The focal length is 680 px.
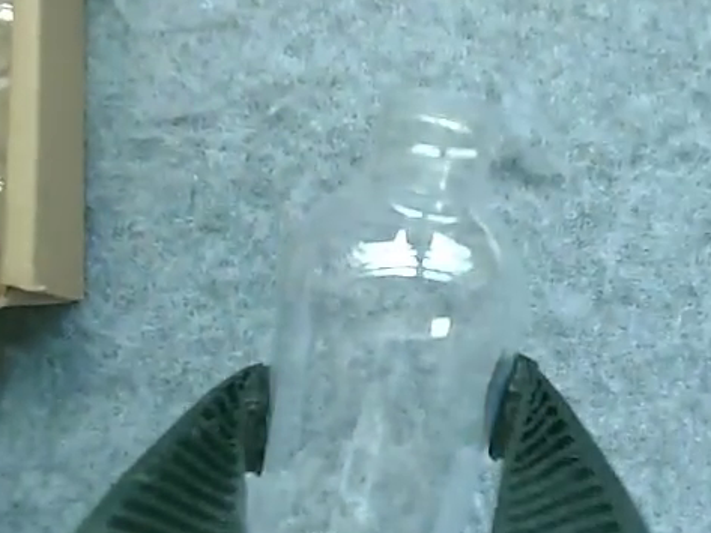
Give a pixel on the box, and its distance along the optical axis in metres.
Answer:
(50, 89), 0.149 metres

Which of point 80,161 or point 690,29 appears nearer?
point 80,161

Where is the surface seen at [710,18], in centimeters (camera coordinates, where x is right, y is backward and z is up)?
(10.8, -20.0, 7.6)

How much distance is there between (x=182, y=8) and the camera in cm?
18.7

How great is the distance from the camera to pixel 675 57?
0.198 meters

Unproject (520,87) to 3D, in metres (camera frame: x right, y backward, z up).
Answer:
(0.048, -0.193, 0.052)

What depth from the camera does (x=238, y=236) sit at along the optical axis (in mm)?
182

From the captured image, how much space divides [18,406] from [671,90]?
198 mm

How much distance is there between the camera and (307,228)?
7.17 inches

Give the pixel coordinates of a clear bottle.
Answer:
(418, 239)

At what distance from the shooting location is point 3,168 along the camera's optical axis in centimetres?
17.7

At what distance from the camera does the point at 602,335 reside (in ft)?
0.616

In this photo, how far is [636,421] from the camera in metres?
0.186

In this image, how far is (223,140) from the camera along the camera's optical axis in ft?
0.605

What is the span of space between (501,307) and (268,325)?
2.40 inches

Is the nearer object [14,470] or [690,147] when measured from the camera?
[14,470]

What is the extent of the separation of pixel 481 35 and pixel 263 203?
7.9 centimetres

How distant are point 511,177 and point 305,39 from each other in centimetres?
6.9
